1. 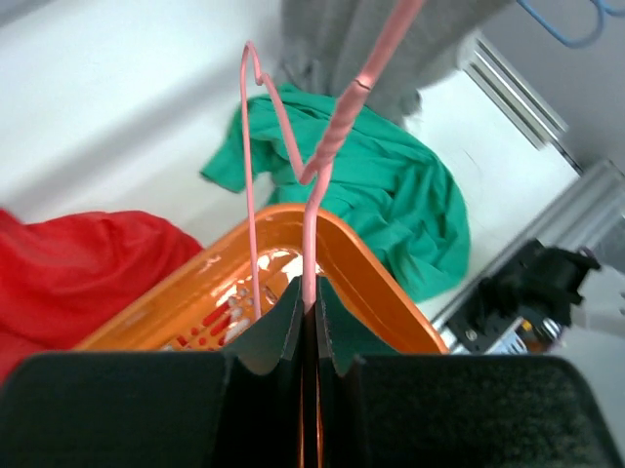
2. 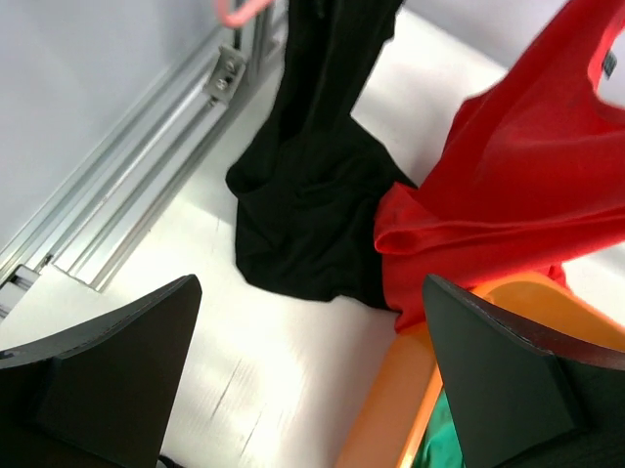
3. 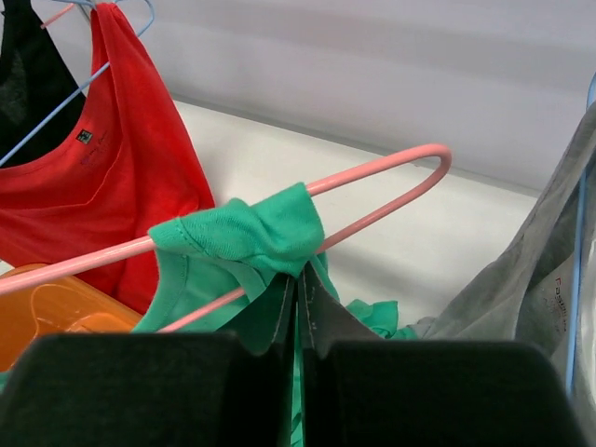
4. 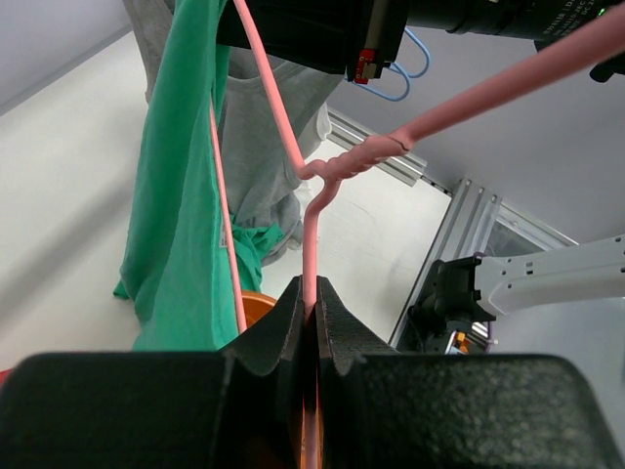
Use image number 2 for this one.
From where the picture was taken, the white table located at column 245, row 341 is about 38.6 cm away.
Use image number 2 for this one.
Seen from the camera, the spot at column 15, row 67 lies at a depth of 28.8 cm.
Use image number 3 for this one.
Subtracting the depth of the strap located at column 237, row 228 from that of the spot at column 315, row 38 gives 48.8 cm.
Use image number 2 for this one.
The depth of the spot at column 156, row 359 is 11.1 cm.
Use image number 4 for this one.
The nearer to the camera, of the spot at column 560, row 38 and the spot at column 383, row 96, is the spot at column 560, row 38.
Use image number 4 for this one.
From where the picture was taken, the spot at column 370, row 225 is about 66.9 cm away.
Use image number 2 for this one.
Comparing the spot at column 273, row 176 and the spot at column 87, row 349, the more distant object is the spot at column 273, row 176.
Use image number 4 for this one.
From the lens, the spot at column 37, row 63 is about 63.2 cm away.
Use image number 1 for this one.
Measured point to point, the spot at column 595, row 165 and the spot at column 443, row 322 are 38.5 cm apart.
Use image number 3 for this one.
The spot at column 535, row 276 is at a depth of 28.2 cm.
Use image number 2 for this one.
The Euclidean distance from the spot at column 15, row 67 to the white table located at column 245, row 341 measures 29.7 cm.
